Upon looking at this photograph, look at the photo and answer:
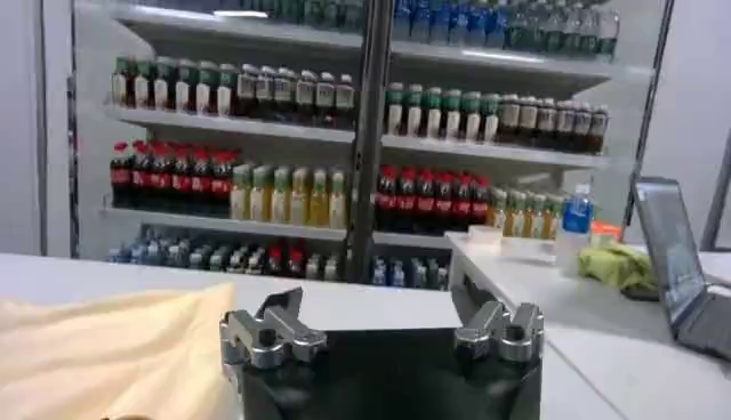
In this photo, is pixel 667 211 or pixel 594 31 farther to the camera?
pixel 594 31

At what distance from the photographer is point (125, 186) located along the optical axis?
137.1 cm

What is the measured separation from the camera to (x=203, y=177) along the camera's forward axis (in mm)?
1381

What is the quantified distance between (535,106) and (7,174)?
8.333 feet

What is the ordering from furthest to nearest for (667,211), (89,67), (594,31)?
(594,31) → (89,67) → (667,211)

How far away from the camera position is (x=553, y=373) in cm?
43.6

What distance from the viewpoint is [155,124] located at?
162.5cm

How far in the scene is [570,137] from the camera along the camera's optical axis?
4.797 ft

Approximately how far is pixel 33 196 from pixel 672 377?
8.511ft

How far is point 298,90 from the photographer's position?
4.551 ft

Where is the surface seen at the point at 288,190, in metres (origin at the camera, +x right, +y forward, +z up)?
(-0.306, 1.415, 0.102)

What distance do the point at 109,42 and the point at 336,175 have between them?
0.948 meters

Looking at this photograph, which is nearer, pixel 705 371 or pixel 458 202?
pixel 705 371

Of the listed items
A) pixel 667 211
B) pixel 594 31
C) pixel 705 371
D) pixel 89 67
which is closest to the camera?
pixel 705 371

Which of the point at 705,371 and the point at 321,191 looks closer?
the point at 705,371

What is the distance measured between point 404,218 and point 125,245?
3.680 feet

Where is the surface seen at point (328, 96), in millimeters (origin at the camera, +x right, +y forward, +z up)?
(-155, 1400, 448)

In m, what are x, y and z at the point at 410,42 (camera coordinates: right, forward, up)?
(0.148, 1.377, 0.637)

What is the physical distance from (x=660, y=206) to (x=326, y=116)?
42.83 inches

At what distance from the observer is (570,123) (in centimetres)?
143.9

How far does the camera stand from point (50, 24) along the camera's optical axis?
6.047ft

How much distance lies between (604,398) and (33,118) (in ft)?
8.366

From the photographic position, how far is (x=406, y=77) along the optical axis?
1.578 meters
